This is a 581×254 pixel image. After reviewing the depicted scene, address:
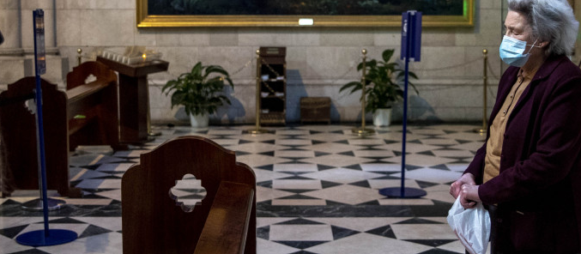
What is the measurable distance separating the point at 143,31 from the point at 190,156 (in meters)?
9.68

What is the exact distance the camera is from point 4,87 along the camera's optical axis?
489 inches

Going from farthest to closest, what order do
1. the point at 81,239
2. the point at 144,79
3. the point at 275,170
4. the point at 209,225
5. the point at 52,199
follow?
the point at 144,79, the point at 275,170, the point at 52,199, the point at 81,239, the point at 209,225

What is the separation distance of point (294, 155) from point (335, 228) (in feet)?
11.4

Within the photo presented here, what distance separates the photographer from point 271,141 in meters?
11.1

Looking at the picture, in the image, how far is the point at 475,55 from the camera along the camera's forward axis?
12.9 m

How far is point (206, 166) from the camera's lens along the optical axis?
3462 mm

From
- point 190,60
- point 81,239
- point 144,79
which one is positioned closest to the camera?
point 81,239

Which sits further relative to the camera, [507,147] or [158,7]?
[158,7]

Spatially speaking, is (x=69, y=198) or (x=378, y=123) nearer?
(x=69, y=198)

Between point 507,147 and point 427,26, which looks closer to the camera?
point 507,147

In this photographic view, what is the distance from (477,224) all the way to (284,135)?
8785 millimetres

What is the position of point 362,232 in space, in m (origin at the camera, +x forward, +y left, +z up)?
(6.33, -0.54, -0.79)

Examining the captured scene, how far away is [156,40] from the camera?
1281cm

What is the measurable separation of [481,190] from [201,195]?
4933 mm

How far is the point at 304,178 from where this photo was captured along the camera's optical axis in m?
8.45

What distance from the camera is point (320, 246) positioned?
232 inches

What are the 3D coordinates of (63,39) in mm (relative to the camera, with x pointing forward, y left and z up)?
(12845, 3454, 1324)

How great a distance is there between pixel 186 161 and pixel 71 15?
10014 millimetres

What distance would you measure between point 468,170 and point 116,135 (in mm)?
7599

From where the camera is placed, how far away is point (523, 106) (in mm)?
2874

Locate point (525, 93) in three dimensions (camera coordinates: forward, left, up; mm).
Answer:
(2860, -802, 116)

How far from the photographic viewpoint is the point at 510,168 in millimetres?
2822
